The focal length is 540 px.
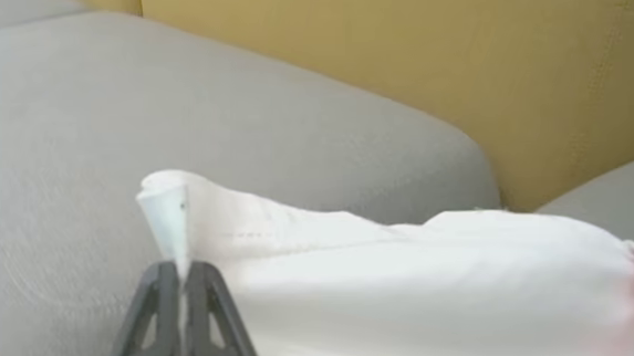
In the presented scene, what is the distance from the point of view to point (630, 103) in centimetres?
67.7

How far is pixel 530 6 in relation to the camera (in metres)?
0.662

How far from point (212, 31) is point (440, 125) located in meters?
0.619

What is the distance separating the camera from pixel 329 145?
60.5 cm

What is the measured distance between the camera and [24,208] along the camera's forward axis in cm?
49.0

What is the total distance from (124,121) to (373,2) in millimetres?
387

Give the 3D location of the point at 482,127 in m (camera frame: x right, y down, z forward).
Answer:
(0.194, -0.058, 0.731)

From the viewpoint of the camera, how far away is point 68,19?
1189mm

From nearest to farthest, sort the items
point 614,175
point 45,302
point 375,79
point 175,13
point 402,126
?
point 45,302
point 614,175
point 402,126
point 375,79
point 175,13

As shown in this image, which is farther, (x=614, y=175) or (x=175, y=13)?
(x=175, y=13)

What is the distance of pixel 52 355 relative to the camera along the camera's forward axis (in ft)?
1.275

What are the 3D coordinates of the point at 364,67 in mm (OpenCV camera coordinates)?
(64, -159, 852)

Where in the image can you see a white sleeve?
(412, 346)

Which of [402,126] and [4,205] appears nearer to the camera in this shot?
[4,205]

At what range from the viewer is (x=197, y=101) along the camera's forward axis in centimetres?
69.4

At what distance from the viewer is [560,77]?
0.663 meters

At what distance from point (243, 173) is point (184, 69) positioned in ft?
1.148

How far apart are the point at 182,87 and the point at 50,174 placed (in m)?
0.259
